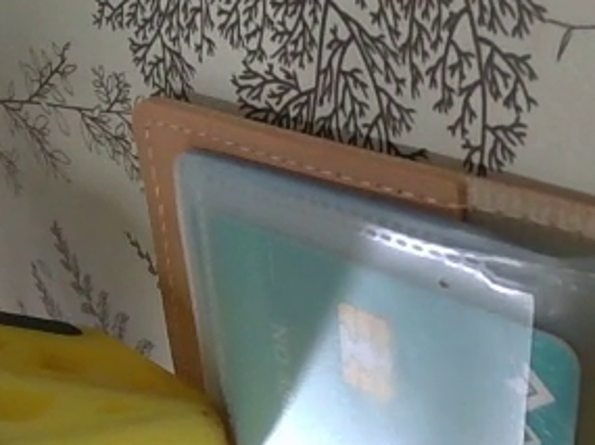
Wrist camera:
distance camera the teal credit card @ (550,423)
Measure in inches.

3.0

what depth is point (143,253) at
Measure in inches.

5.8

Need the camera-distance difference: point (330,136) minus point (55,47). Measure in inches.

-1.7

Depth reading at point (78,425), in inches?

4.4

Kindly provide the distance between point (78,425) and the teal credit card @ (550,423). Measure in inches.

2.5

